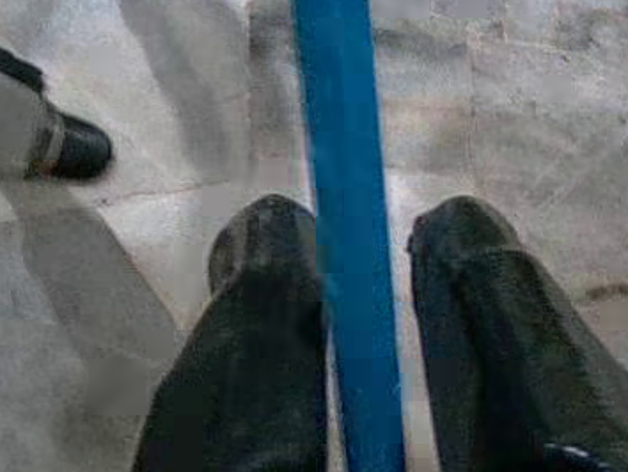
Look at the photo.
Estimate the distance from the camera to the bar @ (343,109). Give it in millimetres.
77
Compute the norm of the vector from the spot at pixel (284,128) to the bar @ (343,109). Give it in millimetres.
720
Depth estimate for the spot at pixel (508,31), please. Give it in millimetres.
814
The spot at pixel (107,419) — depth, in millimetres?
799
Say how far the spot at pixel (107,419) is from the spot at pixel (68,428). Give it in millimetres.
42
Could you check which is nearer to the camera, the spot at pixel (451,291) or the spot at pixel (284,128)?
spot at pixel (451,291)
